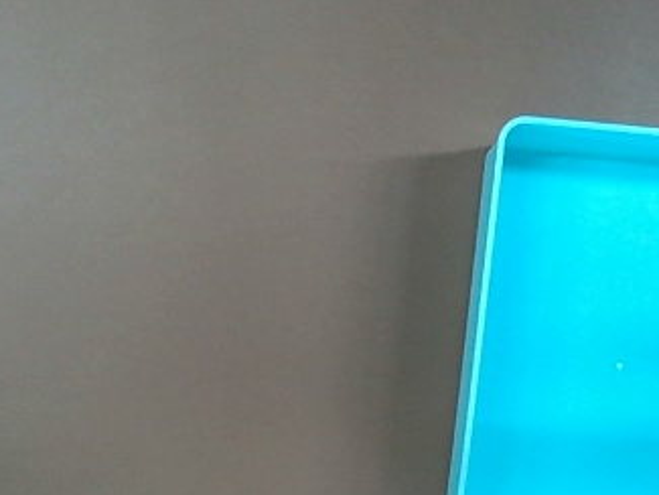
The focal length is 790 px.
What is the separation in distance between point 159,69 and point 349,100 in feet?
0.43

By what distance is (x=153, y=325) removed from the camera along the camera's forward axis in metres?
0.56

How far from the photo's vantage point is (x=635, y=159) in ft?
1.71

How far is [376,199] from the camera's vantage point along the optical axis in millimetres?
547

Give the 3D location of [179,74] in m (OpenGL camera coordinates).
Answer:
(-0.102, 0.117, -0.544)

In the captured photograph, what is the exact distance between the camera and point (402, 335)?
553 millimetres

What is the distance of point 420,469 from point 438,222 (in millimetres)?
179

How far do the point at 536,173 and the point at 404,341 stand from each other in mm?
148

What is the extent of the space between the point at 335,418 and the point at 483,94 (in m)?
0.25

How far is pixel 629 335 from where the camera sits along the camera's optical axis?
1.798 ft

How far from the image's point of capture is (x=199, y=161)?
21.58 inches

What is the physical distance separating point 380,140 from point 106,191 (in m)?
0.19

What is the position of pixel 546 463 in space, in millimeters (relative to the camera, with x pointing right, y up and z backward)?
(158, -157, -558)

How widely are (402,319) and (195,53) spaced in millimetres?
231

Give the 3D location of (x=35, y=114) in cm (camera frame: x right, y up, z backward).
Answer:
(-20.2, 9.1, -54.9)

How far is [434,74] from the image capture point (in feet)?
1.77

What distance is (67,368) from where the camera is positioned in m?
0.56

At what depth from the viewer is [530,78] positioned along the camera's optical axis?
0.54 metres
